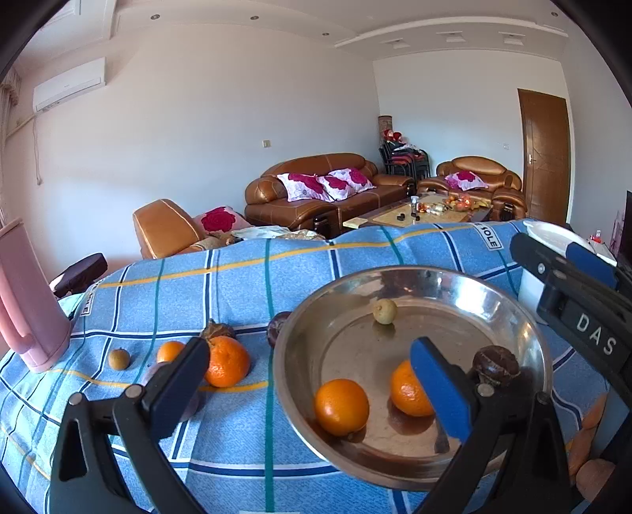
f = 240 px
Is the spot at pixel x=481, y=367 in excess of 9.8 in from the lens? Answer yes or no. No.
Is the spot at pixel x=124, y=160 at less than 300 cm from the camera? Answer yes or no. Yes.
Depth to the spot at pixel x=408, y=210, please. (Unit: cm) 168.9 cm.
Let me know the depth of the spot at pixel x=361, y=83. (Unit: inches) 125.4 in.
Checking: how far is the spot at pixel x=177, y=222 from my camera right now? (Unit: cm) 111.4 cm.
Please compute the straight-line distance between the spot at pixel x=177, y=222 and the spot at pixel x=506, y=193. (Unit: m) 3.405 m.
